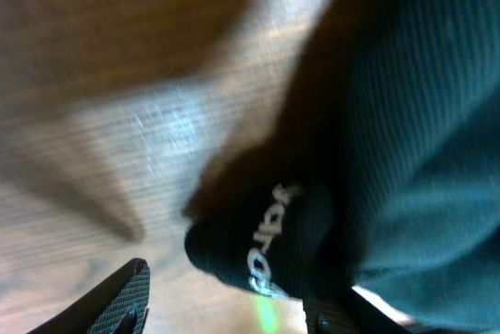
[request] To slide the grey garment @ [432, 124] to the nearest side edge of the photo, which way should it move, left or right?
(A) left
(B) right
[reply] (B) right
[request] Stitching this image onto the right end of a panorama, would the grey garment @ [432, 124] sit nearer the stitch line than the far edge?
(A) no
(B) yes
[reply] (A) no
